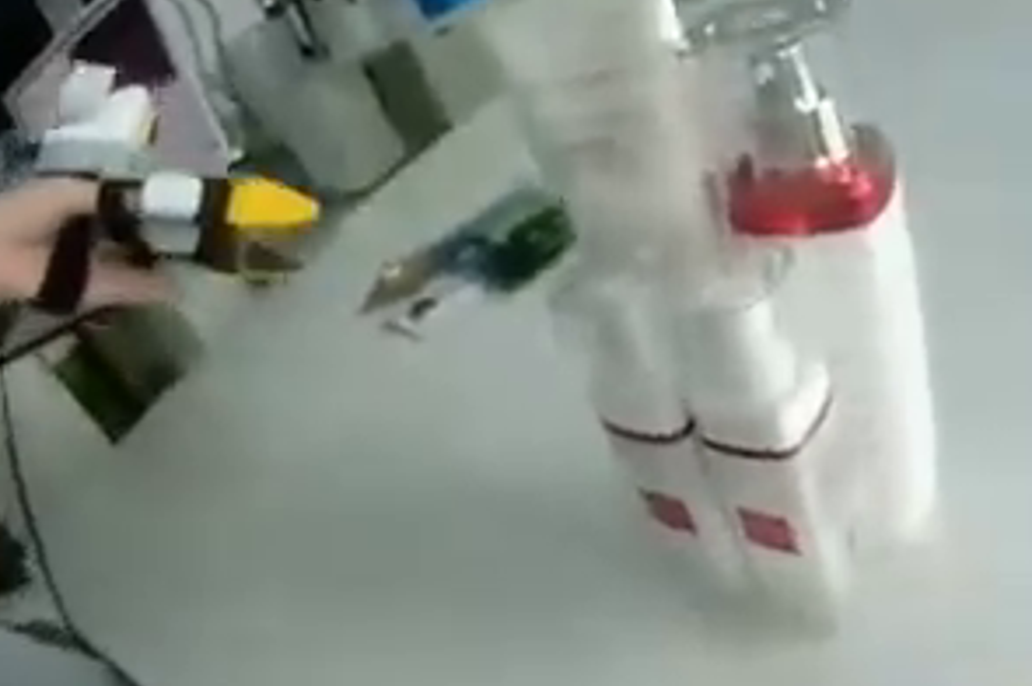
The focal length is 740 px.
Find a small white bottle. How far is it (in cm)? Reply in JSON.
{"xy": [764, 400], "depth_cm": 16.0}
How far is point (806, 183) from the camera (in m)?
0.16
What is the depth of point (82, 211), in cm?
33.1
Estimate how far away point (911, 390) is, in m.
0.19
